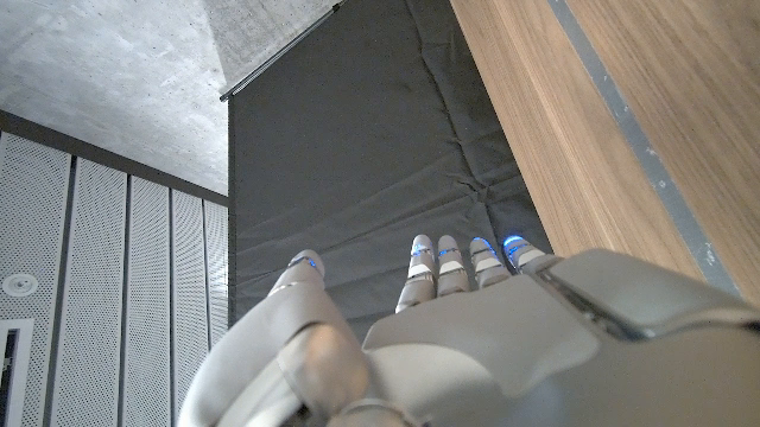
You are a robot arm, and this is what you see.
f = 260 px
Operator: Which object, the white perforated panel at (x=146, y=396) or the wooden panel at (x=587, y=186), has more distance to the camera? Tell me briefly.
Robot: Farther: the white perforated panel
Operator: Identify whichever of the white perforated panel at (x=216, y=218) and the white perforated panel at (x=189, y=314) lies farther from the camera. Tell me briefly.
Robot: The farther one is the white perforated panel at (x=216, y=218).
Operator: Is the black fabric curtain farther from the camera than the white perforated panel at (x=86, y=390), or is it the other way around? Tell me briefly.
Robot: My answer is the white perforated panel.
